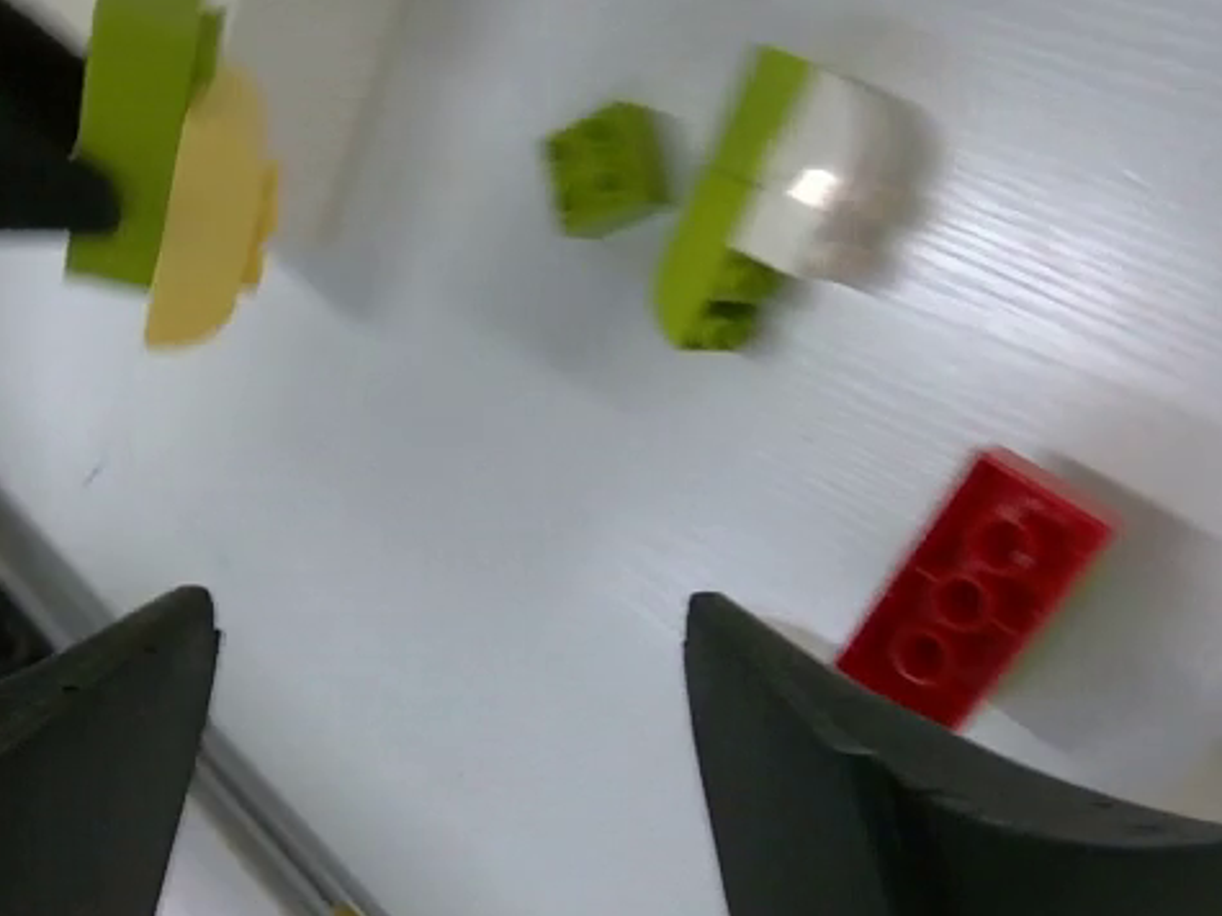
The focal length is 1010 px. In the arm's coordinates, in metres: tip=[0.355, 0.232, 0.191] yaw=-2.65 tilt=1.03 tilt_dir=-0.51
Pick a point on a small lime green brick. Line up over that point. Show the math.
Small lime green brick: at (608, 178)
Spot straight below the gripper: (884, 522)
Gap right in the picture ≈ -0.075 m
Gap up in the picture ≈ 0.101 m
Picture right, in the arm's axes = (cos(yaw), sin(yaw)) = (cos(-2.65), sin(-2.65)) = (-0.882, -0.472)
Picture up, in the arm's axes = (-sin(yaw), cos(yaw)) = (0.472, -0.882)
Move = gap right * picture right + gap up * picture up = -0.075 * (-0.882, -0.472) + 0.101 * (0.472, -0.882) = (0.114, -0.054) m
New position = tip + move = (0.355, 0.232) + (0.114, -0.054) = (0.469, 0.178) m
Length of the move = sqrt(0.114^2 + (-0.054)^2) = 0.126 m
Lined up before the move (within 0.02 m)? 0.126 >= 0.02, so no
